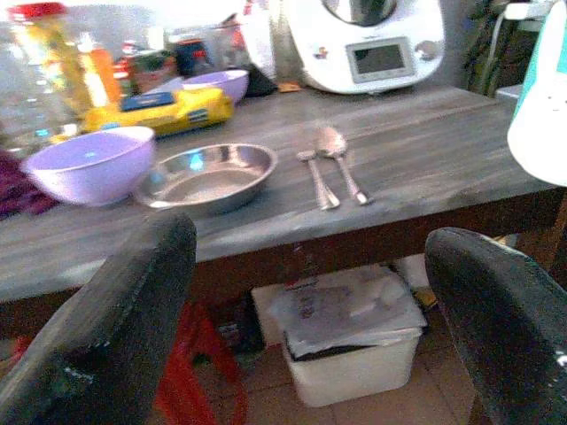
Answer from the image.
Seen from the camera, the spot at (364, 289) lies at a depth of eighty-nine centimetres.
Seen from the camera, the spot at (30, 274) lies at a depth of thirty-three centimetres.
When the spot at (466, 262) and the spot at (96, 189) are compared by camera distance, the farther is the spot at (96, 189).
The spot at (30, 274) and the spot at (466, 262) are thirty-eight centimetres apart.
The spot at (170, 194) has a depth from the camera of forty centimetres.
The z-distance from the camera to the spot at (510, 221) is thirty-nine centimetres.
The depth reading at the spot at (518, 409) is six centimetres.
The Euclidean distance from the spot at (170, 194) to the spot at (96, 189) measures eight centimetres.
